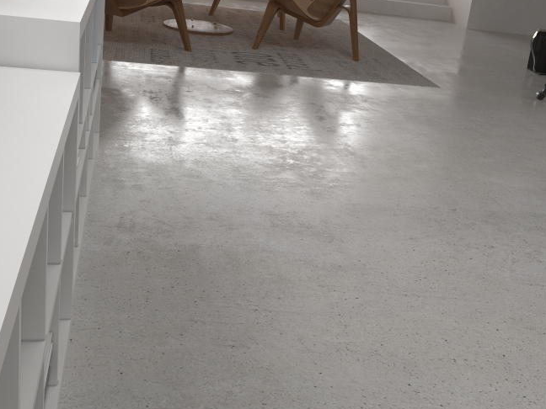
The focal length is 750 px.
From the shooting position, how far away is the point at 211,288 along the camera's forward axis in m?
2.29

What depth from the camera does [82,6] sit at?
6.35 ft

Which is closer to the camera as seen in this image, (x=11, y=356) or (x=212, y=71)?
(x=11, y=356)

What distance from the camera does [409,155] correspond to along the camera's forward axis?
375 centimetres

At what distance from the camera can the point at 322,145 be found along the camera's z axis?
3740mm

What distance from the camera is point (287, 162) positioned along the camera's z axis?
135 inches

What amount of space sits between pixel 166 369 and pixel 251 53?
13.5 ft

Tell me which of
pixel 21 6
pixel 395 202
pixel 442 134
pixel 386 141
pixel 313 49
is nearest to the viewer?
pixel 21 6

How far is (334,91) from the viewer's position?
16.0 ft

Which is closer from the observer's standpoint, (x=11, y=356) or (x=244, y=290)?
(x=11, y=356)

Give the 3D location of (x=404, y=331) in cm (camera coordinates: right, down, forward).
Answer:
(38, 37, 217)

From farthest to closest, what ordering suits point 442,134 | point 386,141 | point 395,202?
point 442,134 > point 386,141 > point 395,202

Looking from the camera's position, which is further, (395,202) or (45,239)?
(395,202)

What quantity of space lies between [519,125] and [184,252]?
9.42 ft

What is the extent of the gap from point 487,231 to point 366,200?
51cm

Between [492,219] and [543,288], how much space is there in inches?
23.1

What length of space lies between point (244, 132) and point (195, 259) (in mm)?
1450

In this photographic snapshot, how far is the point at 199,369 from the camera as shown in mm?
1907

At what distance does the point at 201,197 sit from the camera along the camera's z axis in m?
2.94

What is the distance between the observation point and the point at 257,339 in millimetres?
2054

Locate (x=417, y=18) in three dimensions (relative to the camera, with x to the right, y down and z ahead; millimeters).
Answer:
(1802, -2330, 9097)

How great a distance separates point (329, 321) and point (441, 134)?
7.51ft

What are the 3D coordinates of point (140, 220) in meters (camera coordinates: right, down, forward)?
(-0.46, 0.06, 2.67)
